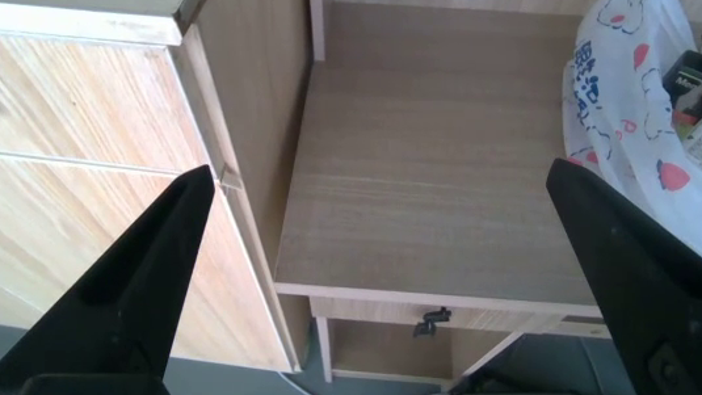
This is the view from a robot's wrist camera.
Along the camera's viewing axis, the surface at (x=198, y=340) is eighty-six centimetres out.
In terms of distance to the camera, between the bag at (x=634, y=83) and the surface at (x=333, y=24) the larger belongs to the surface at (x=333, y=24).
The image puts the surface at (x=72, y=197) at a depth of forty-one centimetres.
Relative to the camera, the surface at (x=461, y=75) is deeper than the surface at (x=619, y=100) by fifteen centimetres.
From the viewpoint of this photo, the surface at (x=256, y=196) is forty-three centimetres away.
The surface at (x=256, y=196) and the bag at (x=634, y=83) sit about thirty-nine centimetres from each other.
